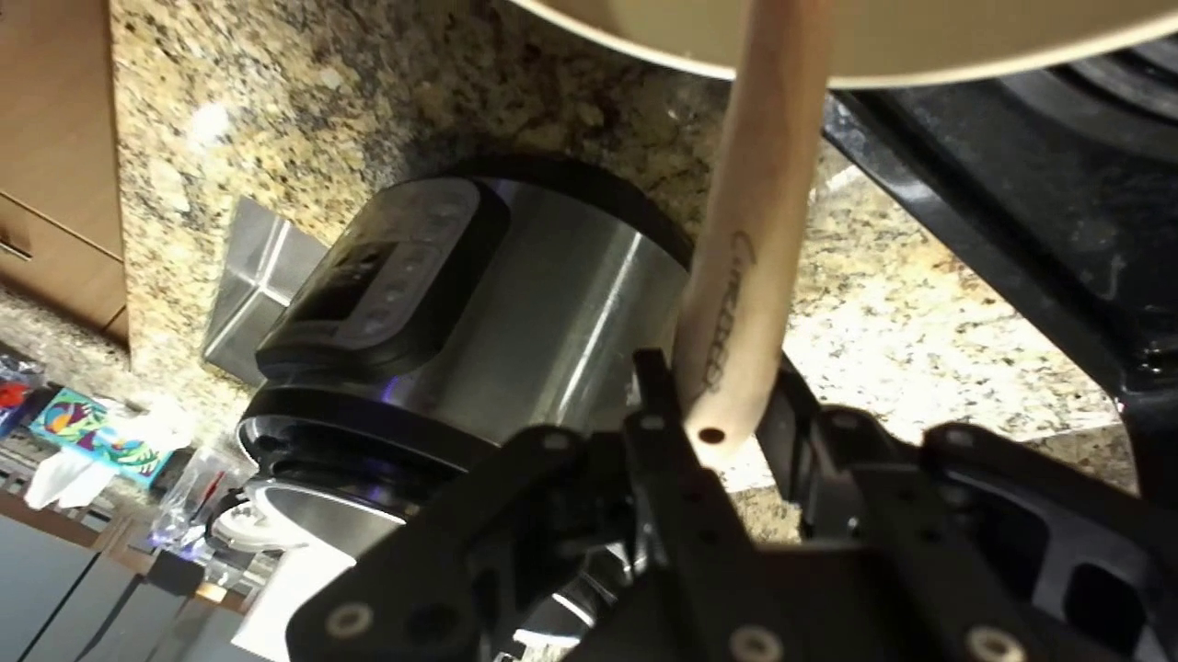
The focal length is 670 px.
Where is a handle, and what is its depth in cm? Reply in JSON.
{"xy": [730, 332], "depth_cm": 14.4}
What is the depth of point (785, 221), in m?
0.143
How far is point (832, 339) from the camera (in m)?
0.429
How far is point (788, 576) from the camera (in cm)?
9.1
